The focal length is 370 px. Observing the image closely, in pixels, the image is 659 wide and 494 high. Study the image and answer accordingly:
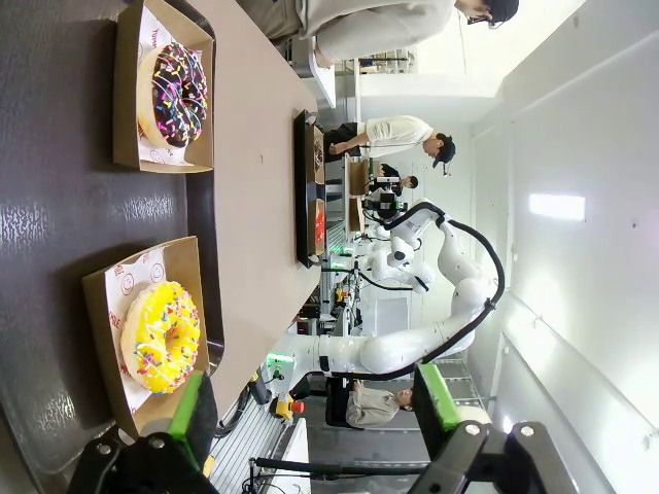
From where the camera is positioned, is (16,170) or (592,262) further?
(592,262)

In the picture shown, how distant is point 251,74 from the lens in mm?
589

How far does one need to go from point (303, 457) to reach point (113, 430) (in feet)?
4.139

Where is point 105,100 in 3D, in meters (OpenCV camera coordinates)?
(-0.172, -0.122, 0.243)

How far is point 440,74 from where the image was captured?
4025 mm

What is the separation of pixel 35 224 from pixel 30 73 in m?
0.098

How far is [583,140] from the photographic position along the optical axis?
220.7cm

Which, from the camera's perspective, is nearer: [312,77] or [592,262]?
[312,77]

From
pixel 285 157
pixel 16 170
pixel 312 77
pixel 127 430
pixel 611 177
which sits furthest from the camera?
pixel 611 177

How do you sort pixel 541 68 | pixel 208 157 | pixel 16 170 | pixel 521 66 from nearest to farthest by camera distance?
pixel 16 170, pixel 208 157, pixel 541 68, pixel 521 66

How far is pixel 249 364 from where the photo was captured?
1.883 ft

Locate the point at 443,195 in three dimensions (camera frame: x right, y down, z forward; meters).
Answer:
(1.543, -0.764, 4.586)

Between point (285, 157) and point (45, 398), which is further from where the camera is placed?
point (285, 157)

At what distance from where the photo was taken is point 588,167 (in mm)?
2178

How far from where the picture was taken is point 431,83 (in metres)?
4.047

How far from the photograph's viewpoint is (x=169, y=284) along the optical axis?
0.295m

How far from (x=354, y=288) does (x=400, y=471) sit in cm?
227.5

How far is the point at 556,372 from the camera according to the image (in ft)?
8.417

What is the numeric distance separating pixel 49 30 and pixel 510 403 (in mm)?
4286

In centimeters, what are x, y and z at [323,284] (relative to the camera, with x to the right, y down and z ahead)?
(0.6, 20.8, 257.6)

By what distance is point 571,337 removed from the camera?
2.393 meters

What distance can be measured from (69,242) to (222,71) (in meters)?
0.359

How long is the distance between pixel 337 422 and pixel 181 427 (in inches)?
144.20
